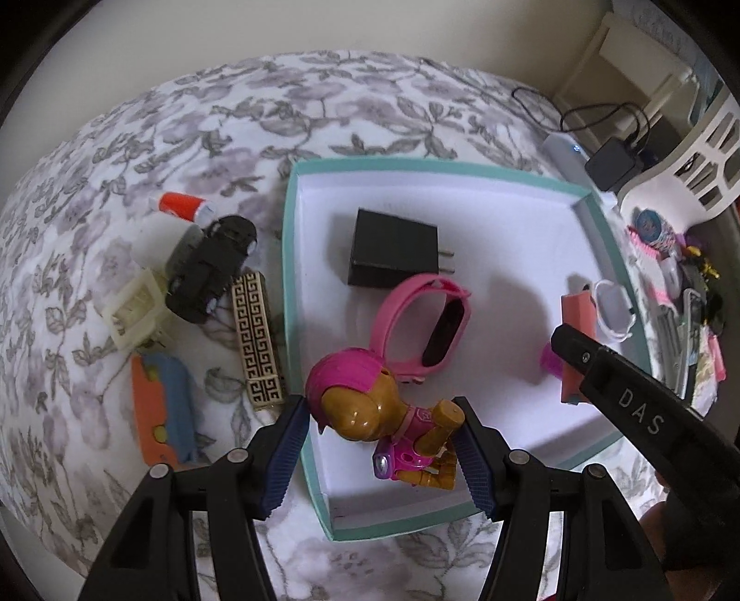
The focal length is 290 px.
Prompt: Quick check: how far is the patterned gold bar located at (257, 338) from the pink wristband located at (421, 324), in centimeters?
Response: approximately 9.9 cm

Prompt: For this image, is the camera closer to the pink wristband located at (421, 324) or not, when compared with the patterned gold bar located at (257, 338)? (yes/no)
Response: no

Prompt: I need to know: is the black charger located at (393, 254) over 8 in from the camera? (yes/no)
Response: no

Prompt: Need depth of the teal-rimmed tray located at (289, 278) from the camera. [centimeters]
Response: approximately 15.0 cm

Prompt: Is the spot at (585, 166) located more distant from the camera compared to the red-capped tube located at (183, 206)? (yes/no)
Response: yes

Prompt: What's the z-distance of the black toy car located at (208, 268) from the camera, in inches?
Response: approximately 5.8 in

